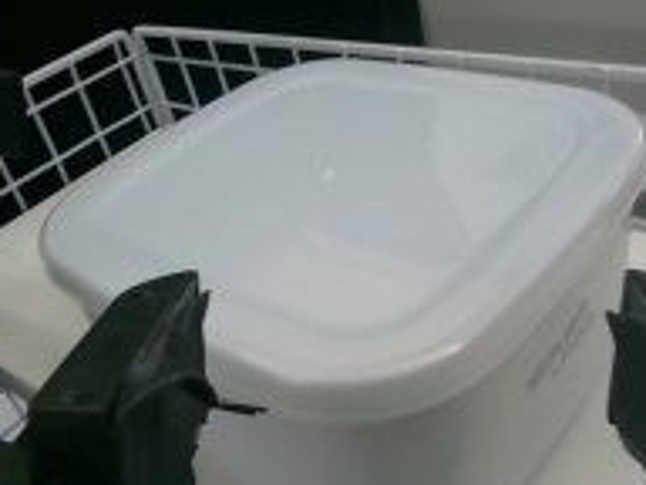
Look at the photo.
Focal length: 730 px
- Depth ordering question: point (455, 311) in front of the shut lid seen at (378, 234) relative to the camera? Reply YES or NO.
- YES
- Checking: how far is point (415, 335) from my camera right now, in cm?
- 12.5 cm
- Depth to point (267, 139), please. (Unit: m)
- 0.203 m
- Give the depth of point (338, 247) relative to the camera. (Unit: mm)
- 156 mm
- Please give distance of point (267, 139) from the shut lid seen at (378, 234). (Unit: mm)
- 60 mm
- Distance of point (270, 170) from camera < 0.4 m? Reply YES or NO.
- YES
